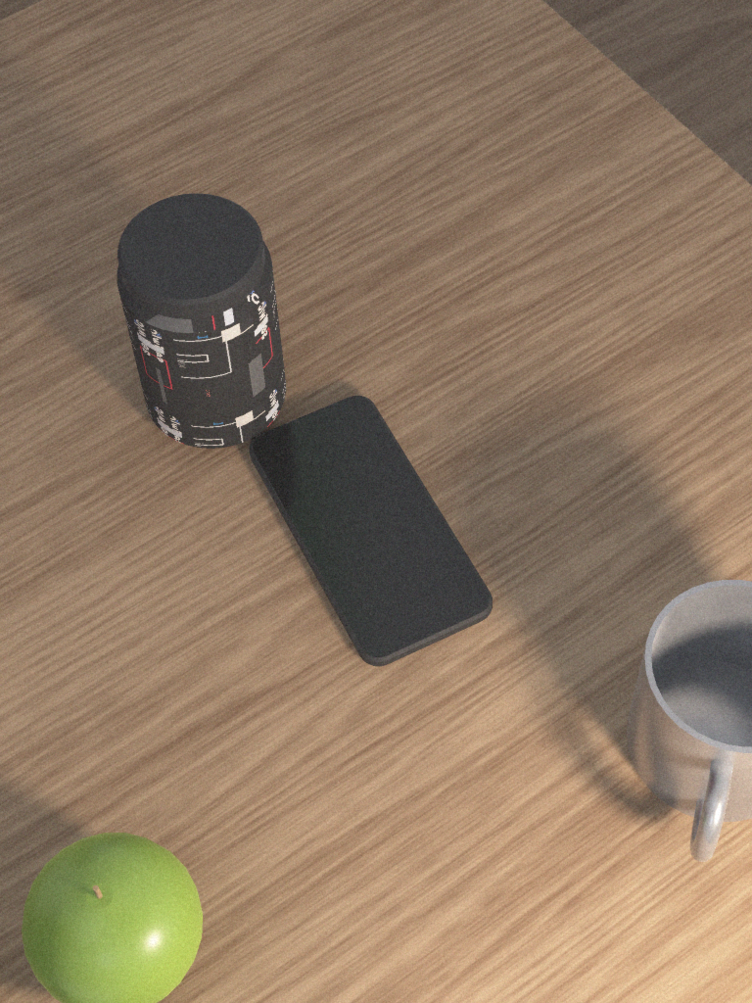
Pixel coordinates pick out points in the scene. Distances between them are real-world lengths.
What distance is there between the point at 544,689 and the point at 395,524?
0.120 m

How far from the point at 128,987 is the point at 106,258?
460mm

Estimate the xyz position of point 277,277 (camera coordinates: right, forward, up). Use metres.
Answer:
(-0.058, 1.000, 0.133)

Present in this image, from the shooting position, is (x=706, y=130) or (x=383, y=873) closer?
(x=383, y=873)

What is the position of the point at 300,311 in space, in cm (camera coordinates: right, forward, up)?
(-4.4, 98.6, 11.1)

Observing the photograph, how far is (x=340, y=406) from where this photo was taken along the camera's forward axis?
3.080ft

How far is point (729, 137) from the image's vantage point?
6.409 ft

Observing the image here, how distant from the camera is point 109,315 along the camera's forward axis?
987 millimetres

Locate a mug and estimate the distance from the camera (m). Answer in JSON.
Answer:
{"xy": [707, 700], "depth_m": 0.843}

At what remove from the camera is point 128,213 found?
103.0 cm

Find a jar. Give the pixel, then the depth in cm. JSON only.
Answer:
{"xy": [203, 319], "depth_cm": 84.0}

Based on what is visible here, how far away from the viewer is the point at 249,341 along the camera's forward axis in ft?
2.837

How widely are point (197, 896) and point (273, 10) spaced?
2.044 feet

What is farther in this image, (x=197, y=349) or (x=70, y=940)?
(x=197, y=349)

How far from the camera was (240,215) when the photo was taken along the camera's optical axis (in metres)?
0.855

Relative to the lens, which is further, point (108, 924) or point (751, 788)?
point (751, 788)

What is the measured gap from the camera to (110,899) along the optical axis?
72.4 centimetres

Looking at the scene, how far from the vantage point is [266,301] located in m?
0.859

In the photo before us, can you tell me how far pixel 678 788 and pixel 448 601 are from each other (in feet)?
0.503
